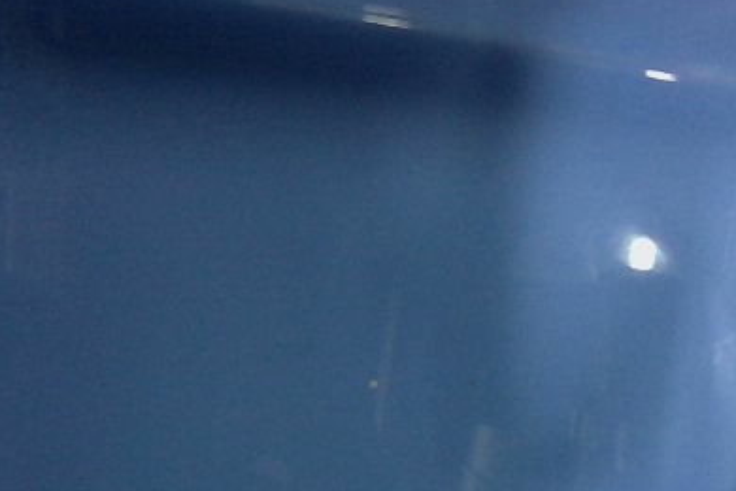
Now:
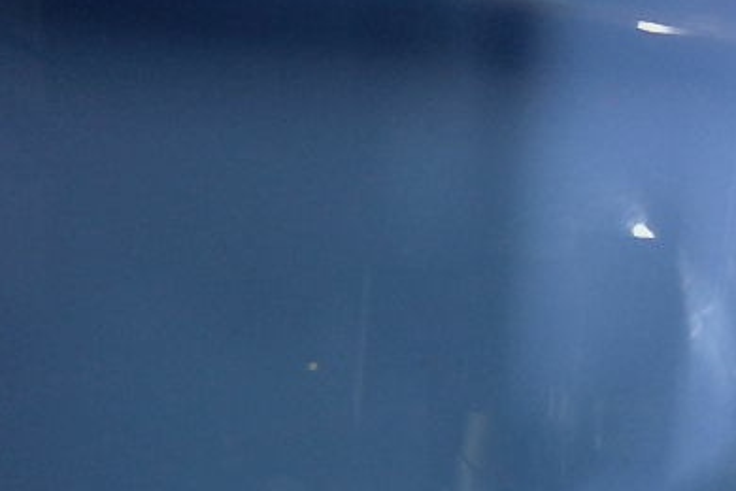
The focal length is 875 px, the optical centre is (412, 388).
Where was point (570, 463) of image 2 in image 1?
[592, 481]
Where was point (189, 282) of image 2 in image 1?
[255, 301]
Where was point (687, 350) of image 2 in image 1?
[704, 378]
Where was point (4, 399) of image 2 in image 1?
[87, 403]
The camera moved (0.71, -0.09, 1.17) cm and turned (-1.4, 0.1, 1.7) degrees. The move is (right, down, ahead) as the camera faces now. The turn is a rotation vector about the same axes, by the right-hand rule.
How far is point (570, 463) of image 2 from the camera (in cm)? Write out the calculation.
Same point in image 1: (592, 481)
Lens distortion: small
Without the rotation = (592, 481) rotated by (1.4, -0.1, -1.7) degrees = (592, 454)
Shift in x = 592 - 570 = 22 px
Pixels from centre = 592 - 412 = 180 px
Depth = (focal length * move right - pixels from centre * move ahead) / shift = (875 * 0.71 - 180 * 1.17) / 22 = (621.25 - 210.6) / 22 = 410.65 / 22 = 18.7 cm
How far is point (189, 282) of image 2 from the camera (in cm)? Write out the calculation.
Same point in image 1: (255, 301)
Lens distortion: small
Without the rotation = (255, 301) rotated by (1.4, -0.1, -1.7) degrees = (250, 284)
Shift in x = 250 - 189 = 61 px
Pixels from centre = 250 - 412 = -162 px
Depth = (focal length * move right - pixels from centre * move ahead) / shift = (875 * 0.71 - (-162) * 1.17) / 61 = (621.25 - (-189.54)) / 61 = 810.79 / 61 = 13.3 cm
